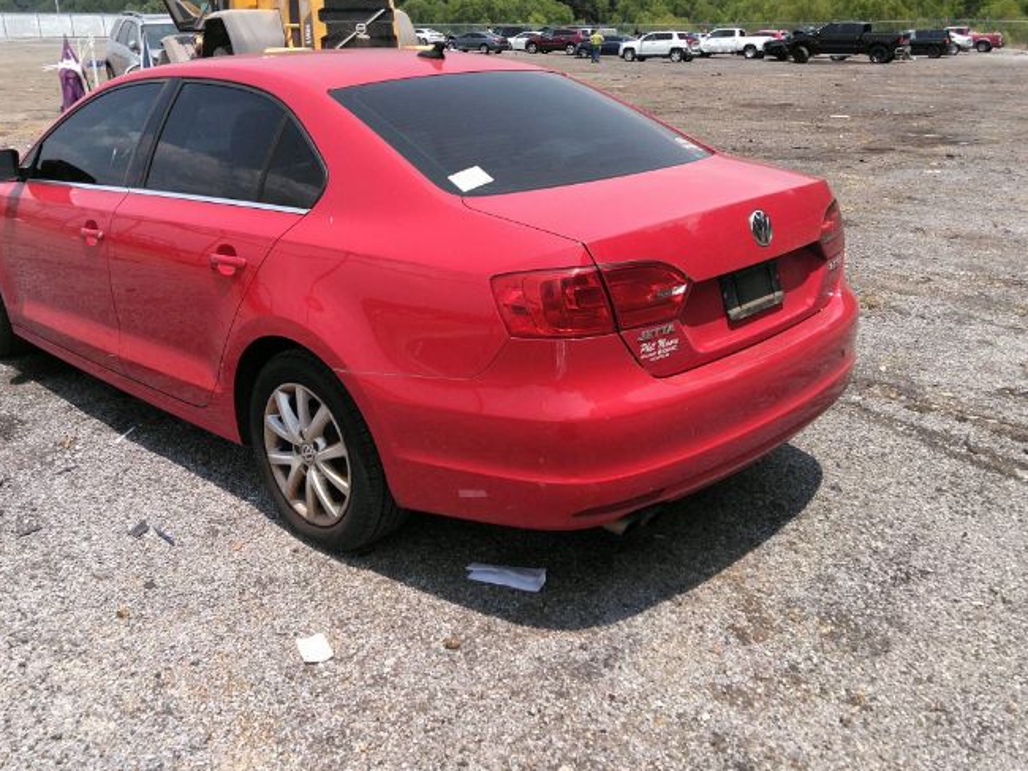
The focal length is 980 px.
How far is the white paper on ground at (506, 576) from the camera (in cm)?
328.9
